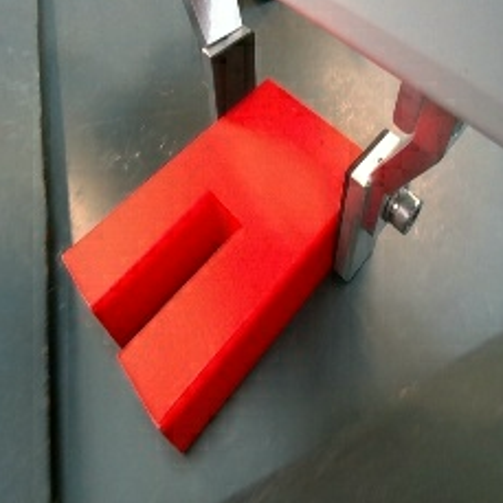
> Let's figure out how wide the red block located at column 240, row 271 is. In centimeters, please.
The true width of the red block located at column 240, row 271 is 7.2cm.
> Distance of the red block located at column 240, row 271 from the lens? In centimeters, please.
The z-distance from the camera to the red block located at column 240, row 271 is 12.0cm.
